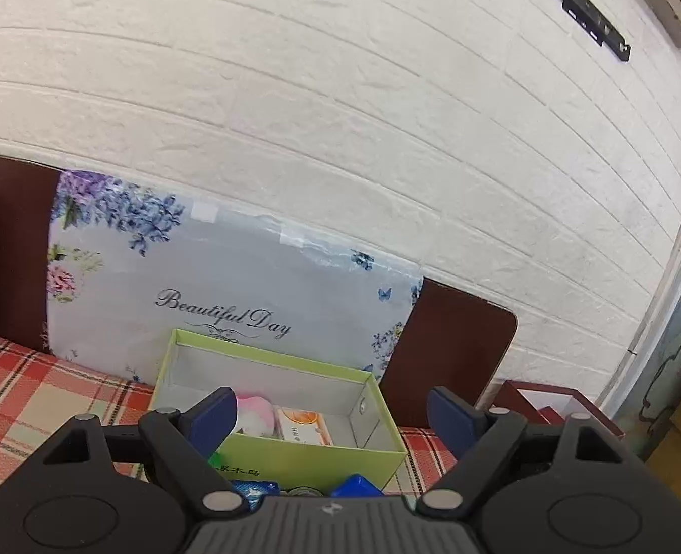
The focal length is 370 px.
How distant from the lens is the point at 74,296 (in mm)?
382

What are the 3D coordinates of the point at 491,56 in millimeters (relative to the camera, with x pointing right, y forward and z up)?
(209, 423, 308)

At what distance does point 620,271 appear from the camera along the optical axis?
2.072ft

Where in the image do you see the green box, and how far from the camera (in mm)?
(287, 456), 341 mm

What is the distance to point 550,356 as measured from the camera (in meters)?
0.657

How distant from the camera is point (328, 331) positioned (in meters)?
0.485

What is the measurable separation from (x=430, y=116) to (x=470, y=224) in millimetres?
163

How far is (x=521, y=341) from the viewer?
61.7 cm

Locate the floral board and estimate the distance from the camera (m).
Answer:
[237,286], 0.435 m

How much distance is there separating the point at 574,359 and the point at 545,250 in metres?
0.305

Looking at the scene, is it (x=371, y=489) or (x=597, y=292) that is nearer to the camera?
(x=371, y=489)

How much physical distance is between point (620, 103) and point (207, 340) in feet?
2.628

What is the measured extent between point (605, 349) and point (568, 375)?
0.129 metres

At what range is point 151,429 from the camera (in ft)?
0.263

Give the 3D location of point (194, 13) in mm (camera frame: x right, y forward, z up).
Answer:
(-165, 329, 308)

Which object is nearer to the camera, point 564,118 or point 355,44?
point 355,44

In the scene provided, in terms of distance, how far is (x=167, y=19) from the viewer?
0.323m

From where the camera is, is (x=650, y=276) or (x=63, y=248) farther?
(x=650, y=276)

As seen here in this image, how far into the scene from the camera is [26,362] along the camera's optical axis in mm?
358
